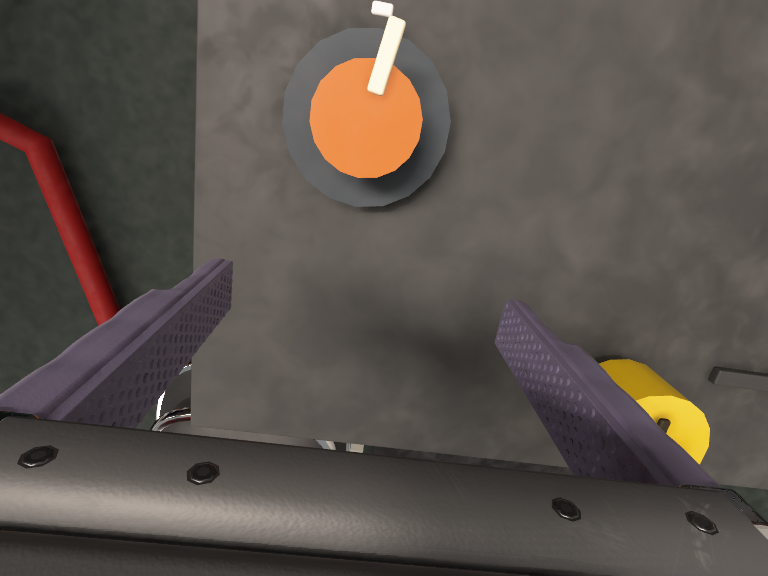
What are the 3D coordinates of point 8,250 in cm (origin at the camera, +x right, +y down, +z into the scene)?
(-109.1, -10.9, 126.1)

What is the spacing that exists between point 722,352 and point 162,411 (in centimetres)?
81.0

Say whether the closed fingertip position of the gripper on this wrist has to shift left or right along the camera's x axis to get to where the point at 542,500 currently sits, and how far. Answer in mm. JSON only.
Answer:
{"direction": "right", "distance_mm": 33}

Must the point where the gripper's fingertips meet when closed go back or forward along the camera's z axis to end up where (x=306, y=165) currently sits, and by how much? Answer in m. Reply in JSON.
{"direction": "forward", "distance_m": 0.109}

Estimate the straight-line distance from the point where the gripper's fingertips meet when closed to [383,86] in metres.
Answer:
0.127

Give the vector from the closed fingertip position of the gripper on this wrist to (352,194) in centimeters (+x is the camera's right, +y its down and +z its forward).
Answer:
(-1.7, -7.8, 11.7)

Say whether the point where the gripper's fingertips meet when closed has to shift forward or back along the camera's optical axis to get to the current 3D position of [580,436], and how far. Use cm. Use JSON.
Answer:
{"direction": "back", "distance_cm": 7.7}

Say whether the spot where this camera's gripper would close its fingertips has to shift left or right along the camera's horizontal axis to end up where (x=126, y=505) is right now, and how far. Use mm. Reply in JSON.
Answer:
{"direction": "left", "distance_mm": 28}

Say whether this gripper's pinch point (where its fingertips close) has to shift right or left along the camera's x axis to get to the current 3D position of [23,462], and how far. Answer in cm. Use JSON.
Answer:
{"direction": "left", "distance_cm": 4.5}

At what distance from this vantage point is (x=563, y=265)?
1.243ft

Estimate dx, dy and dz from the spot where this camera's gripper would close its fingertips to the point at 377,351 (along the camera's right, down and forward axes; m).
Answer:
(0.001, 0.051, 0.193)

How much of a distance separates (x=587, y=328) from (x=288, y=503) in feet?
1.286

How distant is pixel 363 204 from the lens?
0.328m

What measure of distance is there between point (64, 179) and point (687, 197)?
1.359m

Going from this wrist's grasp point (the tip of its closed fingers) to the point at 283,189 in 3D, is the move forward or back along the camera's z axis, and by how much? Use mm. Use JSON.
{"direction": "forward", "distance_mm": 142}

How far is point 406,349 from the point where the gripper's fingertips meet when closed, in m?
0.202

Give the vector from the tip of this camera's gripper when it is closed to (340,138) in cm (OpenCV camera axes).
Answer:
(-1.9, -9.6, 4.8)

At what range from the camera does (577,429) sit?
134 millimetres

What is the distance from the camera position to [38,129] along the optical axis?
1.156 m

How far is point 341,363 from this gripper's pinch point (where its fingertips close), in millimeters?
209
